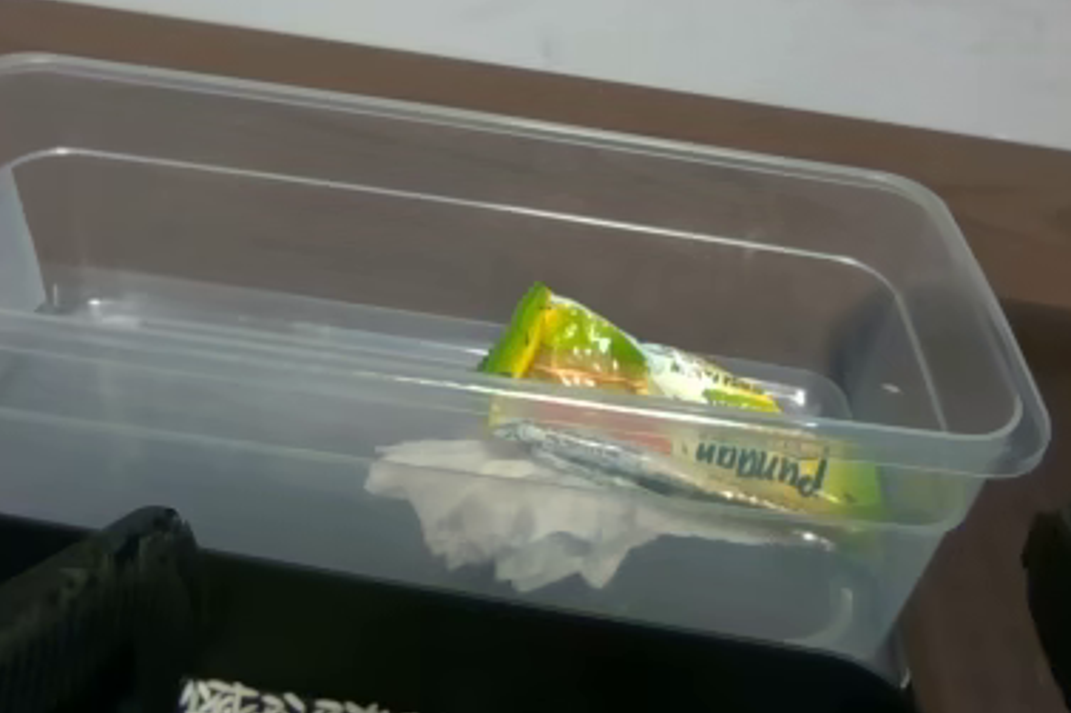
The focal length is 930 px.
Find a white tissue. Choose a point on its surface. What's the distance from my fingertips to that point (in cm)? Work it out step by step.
Where the fingertips would meet: at (600, 553), depth ~ 9.5 cm
White tissue: at (524, 518), depth ~ 25.2 cm
Ahead = object depth - fingertip depth = 25.2 - 9.5 = 15.7 cm
Right of the fingertips ~ -2.2 cm
Down from the fingertips ~ 4.6 cm
Straight-line distance = sqrt(ahead**2 + right**2 + down**2) = sqrt(15.7**2 + (-2.2)**2 + 4.6**2) = 16.5 cm
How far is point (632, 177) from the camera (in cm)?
31.5
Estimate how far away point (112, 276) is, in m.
0.351
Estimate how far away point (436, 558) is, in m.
0.260
